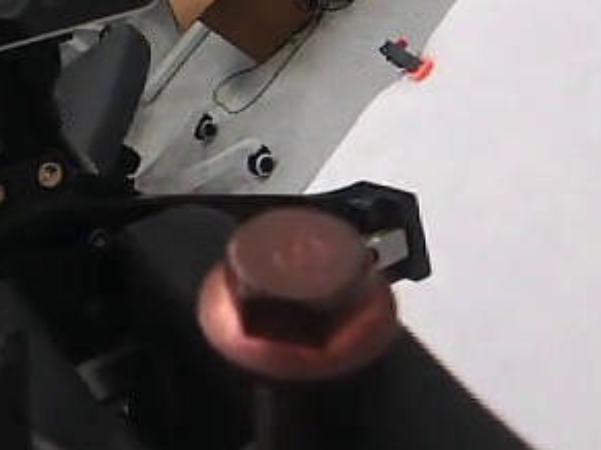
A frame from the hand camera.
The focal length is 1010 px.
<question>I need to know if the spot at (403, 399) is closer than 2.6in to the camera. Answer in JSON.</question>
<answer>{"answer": false}</answer>
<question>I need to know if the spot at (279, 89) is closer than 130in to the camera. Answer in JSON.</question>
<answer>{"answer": true}</answer>
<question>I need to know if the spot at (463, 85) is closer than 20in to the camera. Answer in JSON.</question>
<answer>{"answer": false}</answer>
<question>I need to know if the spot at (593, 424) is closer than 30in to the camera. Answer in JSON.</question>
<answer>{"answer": true}</answer>
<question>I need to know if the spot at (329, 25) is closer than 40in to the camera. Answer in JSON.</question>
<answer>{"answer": false}</answer>
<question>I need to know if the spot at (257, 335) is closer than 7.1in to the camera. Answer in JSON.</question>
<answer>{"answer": true}</answer>
